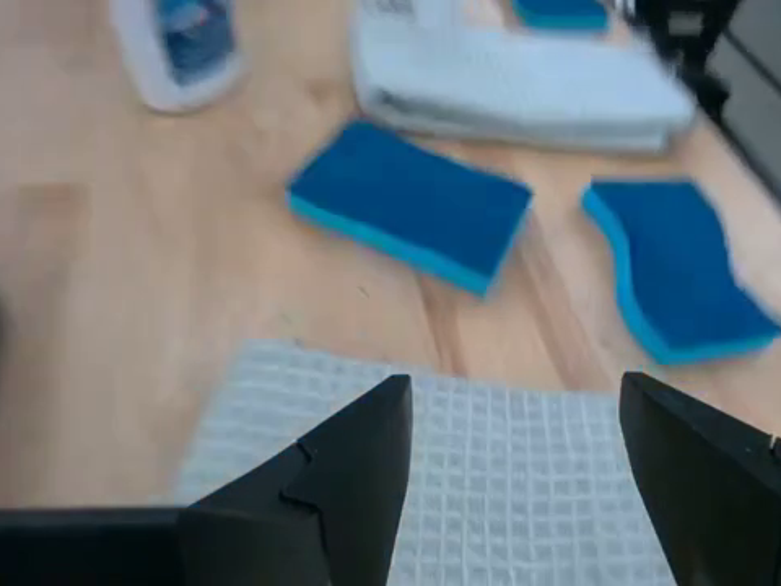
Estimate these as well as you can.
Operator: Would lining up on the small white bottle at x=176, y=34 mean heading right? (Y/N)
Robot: N
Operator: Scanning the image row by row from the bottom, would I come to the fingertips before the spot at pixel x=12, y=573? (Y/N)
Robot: N
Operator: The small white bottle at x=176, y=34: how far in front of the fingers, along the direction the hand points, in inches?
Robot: Around 7.1 in
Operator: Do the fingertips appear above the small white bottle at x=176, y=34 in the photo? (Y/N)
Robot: N
